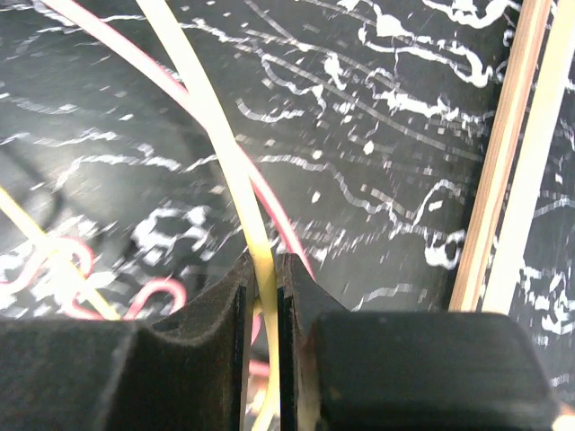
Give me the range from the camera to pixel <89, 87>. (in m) 0.188 meters
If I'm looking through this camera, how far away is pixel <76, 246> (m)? 0.192 meters
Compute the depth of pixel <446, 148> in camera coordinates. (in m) 0.246 meters
